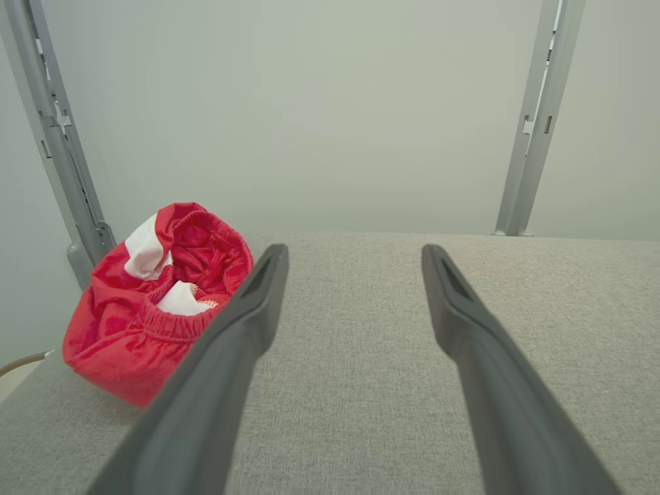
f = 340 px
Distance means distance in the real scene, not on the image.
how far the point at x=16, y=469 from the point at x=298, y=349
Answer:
20.0 centimeters
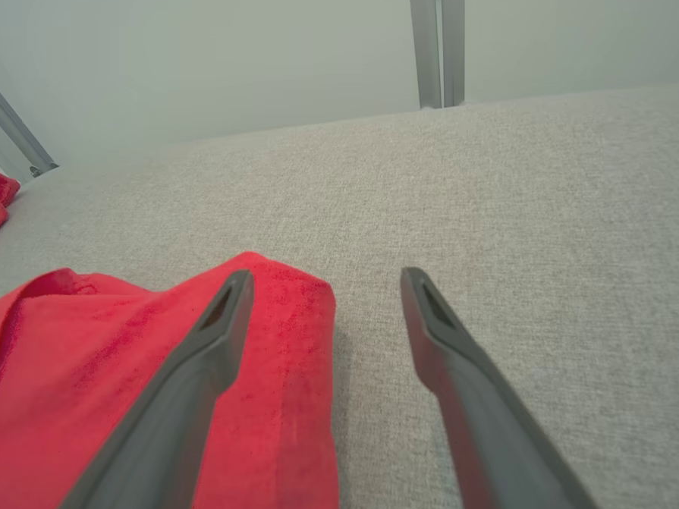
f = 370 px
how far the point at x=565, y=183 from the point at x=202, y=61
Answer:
66.7 centimeters
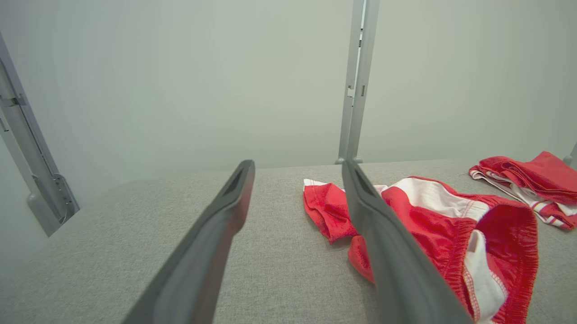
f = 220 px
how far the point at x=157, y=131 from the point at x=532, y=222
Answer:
83.1 centimeters
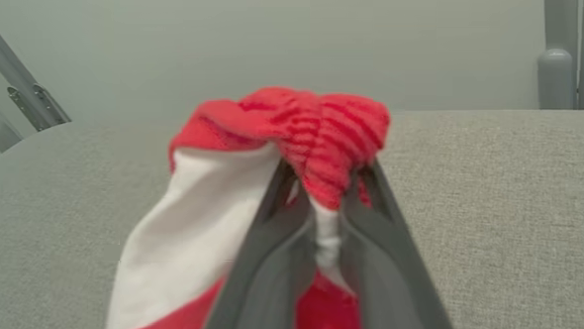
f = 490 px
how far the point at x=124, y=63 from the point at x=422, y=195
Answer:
70.5 centimeters
